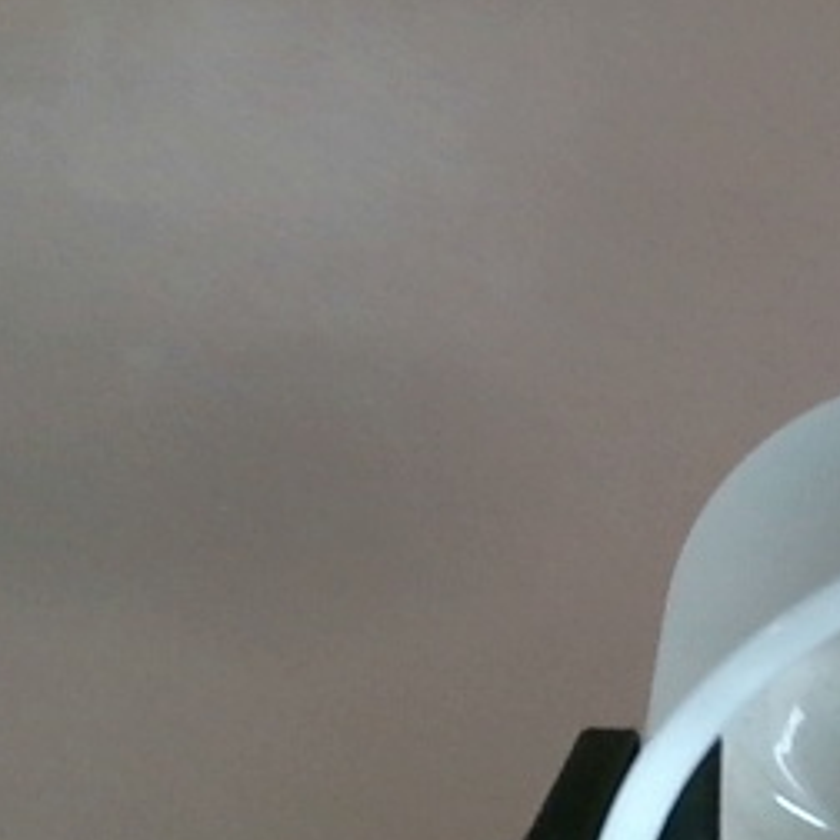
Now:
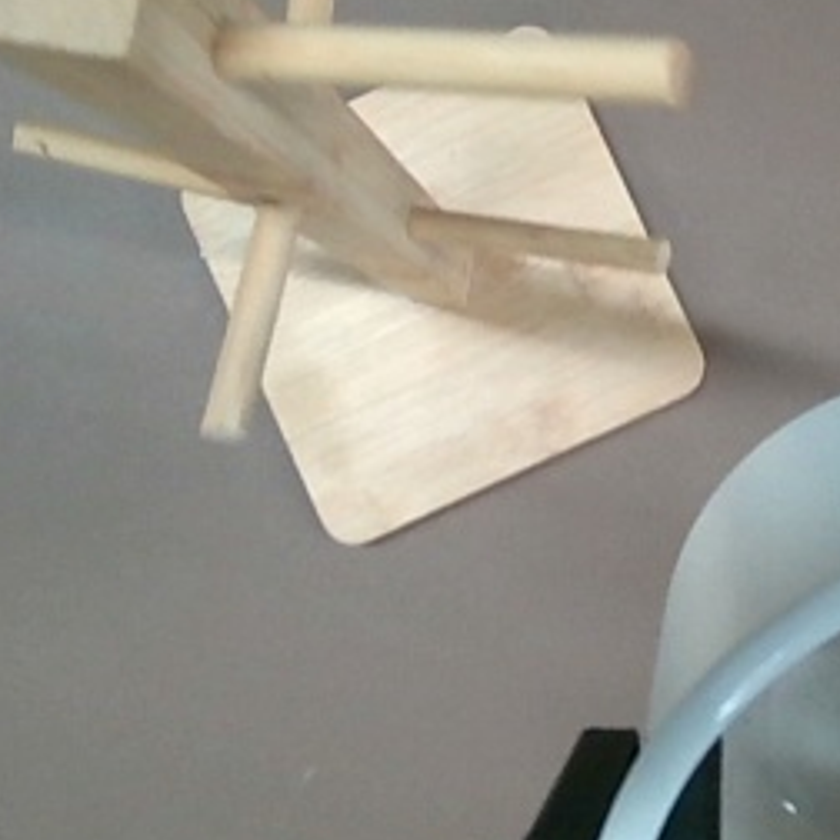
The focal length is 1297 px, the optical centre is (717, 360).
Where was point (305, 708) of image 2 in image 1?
out of view
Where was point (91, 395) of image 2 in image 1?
out of view
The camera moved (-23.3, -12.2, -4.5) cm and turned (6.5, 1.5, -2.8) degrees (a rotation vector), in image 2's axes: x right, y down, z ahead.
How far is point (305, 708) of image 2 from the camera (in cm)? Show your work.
Match in image 1: out of view, so can't triangulate
Depth by eye: about 50.2 cm
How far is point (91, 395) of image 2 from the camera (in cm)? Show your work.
Match in image 1: out of view, so can't triangulate
Depth by eye: about 50.7 cm
